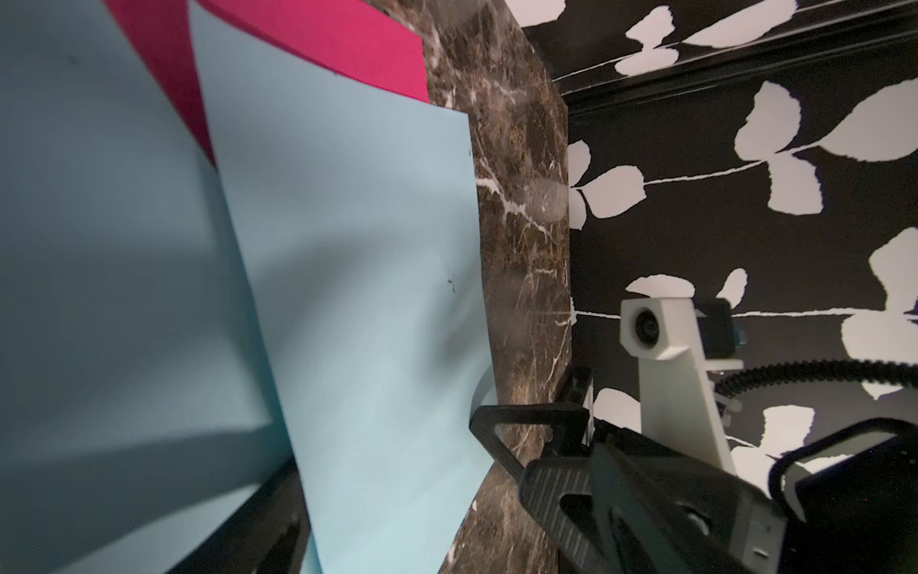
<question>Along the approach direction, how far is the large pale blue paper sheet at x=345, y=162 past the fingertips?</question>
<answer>It's 5.2 cm.</answer>
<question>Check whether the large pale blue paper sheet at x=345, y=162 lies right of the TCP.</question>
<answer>no</answer>
